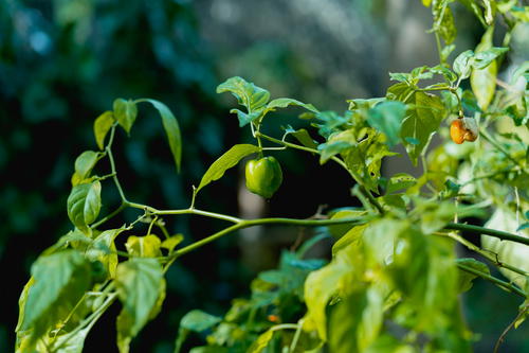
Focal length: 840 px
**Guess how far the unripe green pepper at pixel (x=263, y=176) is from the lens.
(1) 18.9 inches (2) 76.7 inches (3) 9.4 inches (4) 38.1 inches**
4

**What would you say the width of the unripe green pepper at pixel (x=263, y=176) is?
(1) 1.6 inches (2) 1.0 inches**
1

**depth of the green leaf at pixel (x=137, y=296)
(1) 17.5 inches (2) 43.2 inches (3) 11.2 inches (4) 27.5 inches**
4

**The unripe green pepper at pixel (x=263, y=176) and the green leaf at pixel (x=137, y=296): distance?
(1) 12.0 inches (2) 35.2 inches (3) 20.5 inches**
1

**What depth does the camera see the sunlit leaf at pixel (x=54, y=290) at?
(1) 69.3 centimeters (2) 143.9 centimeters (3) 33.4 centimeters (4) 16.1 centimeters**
1

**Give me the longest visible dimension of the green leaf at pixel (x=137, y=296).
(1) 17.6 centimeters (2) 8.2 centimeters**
2

